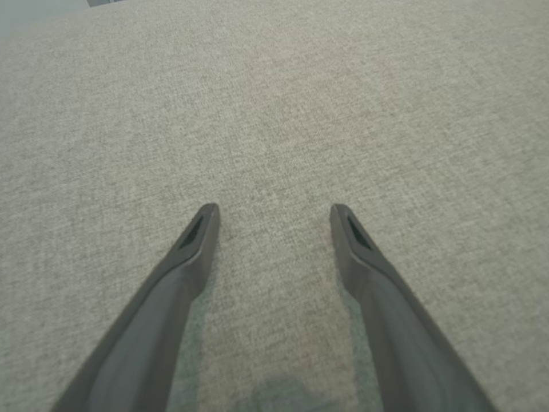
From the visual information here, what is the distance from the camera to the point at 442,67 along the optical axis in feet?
0.466

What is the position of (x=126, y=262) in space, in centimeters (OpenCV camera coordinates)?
(-5.1, 2.0, 9.5)

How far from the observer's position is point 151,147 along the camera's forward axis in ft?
0.391

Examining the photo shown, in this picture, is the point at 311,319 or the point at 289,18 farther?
the point at 289,18

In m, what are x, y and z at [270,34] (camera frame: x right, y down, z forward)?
(-0.002, -0.103, 0.163)

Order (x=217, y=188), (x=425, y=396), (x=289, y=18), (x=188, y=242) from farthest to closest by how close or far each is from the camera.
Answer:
(x=289, y=18)
(x=217, y=188)
(x=188, y=242)
(x=425, y=396)

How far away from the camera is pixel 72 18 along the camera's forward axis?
20.1 centimetres

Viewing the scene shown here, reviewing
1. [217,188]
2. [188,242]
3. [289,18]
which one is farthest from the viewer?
[289,18]

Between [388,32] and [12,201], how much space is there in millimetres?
208

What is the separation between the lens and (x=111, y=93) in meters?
0.139

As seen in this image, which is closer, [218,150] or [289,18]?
[218,150]

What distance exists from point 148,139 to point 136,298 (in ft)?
0.262

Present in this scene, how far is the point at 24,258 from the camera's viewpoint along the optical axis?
0.316 ft

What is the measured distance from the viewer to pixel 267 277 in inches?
3.65

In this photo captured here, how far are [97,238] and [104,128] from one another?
5.7cm

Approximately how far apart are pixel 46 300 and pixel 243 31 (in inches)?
6.69

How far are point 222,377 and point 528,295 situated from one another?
0.331ft

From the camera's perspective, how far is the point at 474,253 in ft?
0.317

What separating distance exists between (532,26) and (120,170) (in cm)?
25.3

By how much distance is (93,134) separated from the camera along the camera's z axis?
0.410ft

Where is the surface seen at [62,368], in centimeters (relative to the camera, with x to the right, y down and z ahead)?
(-6.4, 5.0, 8.1)

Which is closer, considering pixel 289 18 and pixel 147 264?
pixel 147 264

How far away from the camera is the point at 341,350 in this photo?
0.084 meters
